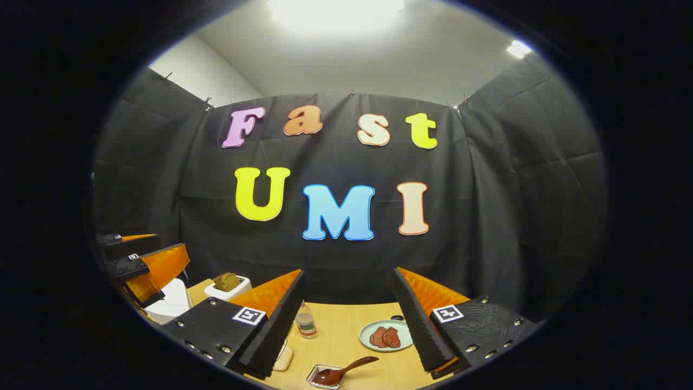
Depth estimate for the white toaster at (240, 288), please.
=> about 451 mm
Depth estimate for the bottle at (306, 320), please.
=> about 371 mm
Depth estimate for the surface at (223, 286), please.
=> about 406 mm
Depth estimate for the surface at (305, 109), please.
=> about 887 mm
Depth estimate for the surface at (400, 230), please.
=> about 793 mm
